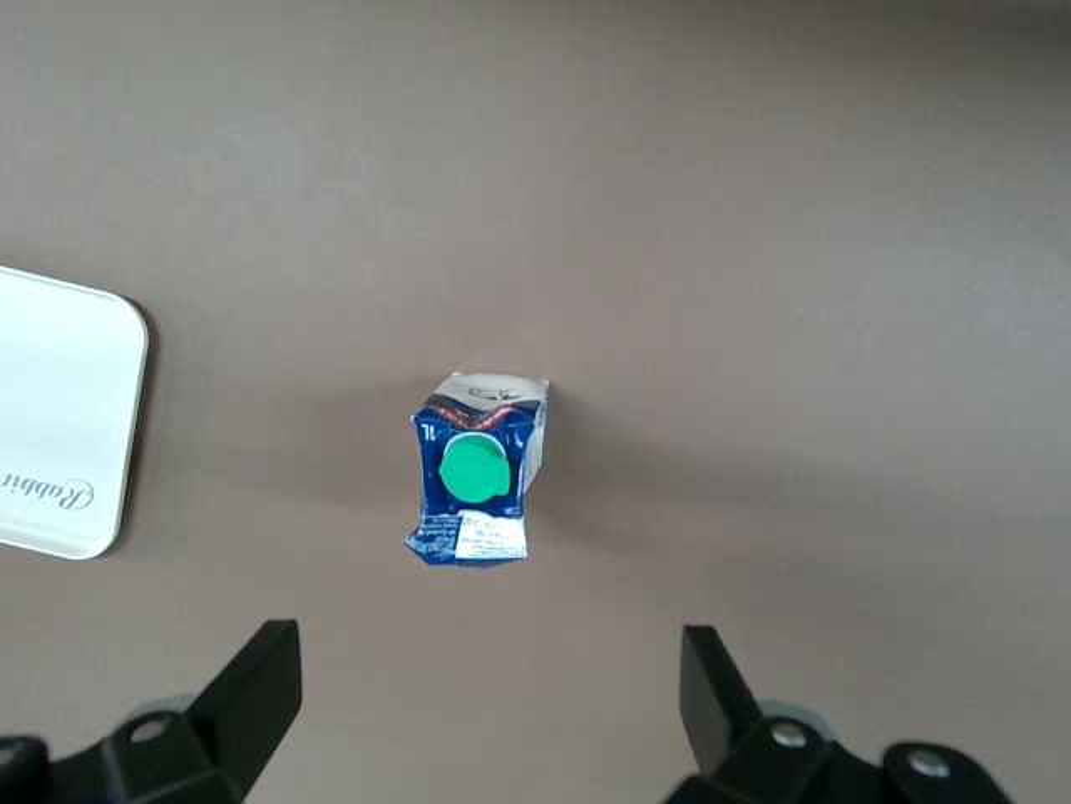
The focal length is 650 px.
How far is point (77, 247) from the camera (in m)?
0.498
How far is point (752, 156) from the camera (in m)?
0.475
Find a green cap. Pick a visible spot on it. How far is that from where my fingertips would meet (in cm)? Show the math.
Where the fingertips would meet: at (497, 640), depth ≈ 16.4 cm
Green cap: at (474, 469), depth ≈ 30.3 cm
Ahead = object depth - fingertip depth = 30.3 - 16.4 = 13.9 cm
Right of the fingertips ≈ -2.0 cm
Down from the fingertips ≈ -2.9 cm
Distance = √(ahead² + right² + down²) = √(13.9² + (-2.0)² + (-2.9)²) = 14.3 cm
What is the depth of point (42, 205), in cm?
49.4
